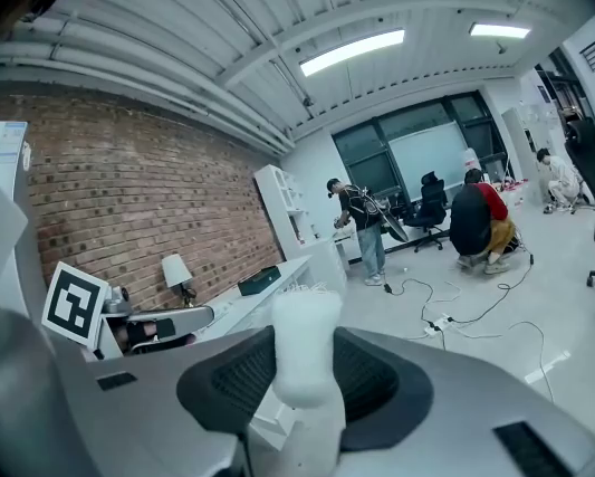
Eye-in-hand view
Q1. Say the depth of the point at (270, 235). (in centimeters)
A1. Close to 235.5 cm.

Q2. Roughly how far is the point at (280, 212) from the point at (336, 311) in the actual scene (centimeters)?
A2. Best guess: 225.4 cm.

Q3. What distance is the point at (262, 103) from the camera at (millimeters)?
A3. Close to 2197 mm.

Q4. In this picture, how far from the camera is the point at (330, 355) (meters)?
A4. Estimated at 0.095 m.

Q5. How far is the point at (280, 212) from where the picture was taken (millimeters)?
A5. About 2306 mm from the camera.

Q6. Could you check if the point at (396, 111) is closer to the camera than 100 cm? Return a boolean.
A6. false

